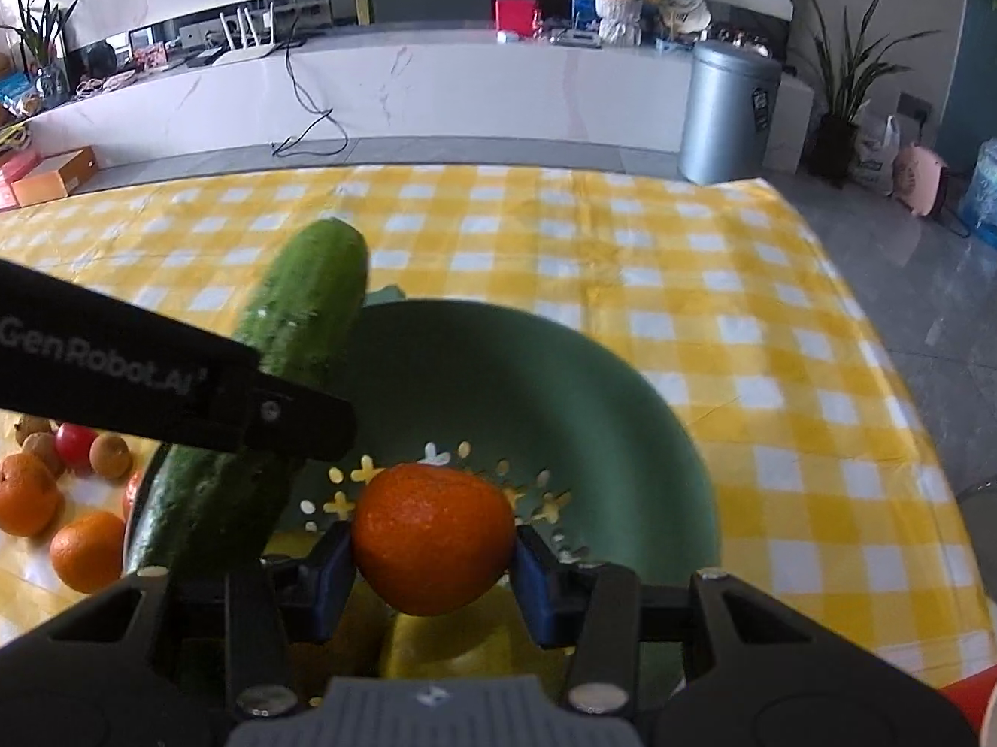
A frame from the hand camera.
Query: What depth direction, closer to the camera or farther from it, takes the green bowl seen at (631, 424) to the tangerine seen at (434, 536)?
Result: closer
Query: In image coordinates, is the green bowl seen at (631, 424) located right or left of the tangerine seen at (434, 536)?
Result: right
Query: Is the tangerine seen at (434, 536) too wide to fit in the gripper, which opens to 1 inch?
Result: yep
